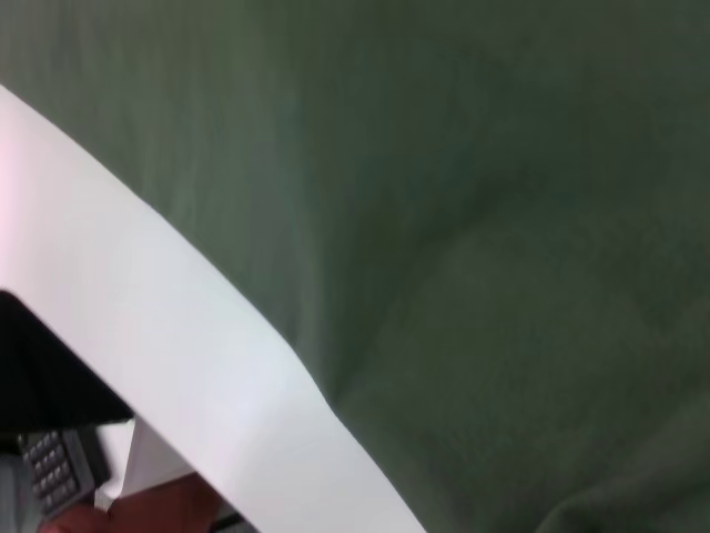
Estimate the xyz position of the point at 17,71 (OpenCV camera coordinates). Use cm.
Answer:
(-19.2, -11.0, 37.8)

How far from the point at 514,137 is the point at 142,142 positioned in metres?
0.188

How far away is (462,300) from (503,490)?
64mm

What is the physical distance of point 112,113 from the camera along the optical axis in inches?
13.08

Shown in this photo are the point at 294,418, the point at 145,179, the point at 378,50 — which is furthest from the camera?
the point at 145,179

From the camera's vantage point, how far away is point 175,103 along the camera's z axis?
0.995ft

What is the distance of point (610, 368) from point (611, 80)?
8.3 cm

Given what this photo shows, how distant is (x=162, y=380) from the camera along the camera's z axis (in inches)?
12.86

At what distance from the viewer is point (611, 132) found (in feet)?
0.641

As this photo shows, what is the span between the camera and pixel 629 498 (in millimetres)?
198

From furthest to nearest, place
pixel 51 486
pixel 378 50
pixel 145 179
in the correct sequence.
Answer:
pixel 51 486
pixel 145 179
pixel 378 50

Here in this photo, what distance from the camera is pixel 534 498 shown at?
217 millimetres

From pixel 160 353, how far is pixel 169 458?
480 millimetres

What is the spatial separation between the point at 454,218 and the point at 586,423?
0.077 m

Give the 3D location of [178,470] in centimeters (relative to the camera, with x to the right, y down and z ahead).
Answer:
(-21.3, 23.4, 78.7)

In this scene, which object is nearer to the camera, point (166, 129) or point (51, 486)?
point (166, 129)

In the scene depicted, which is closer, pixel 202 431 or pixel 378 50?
pixel 378 50

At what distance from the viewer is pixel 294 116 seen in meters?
0.262

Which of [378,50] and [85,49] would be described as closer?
[378,50]

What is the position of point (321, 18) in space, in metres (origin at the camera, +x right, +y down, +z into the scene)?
(-0.015, -0.093, 0.252)

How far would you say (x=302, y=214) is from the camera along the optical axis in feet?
0.854

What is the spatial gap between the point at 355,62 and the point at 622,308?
0.408 feet

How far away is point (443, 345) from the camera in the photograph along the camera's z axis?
0.231 metres
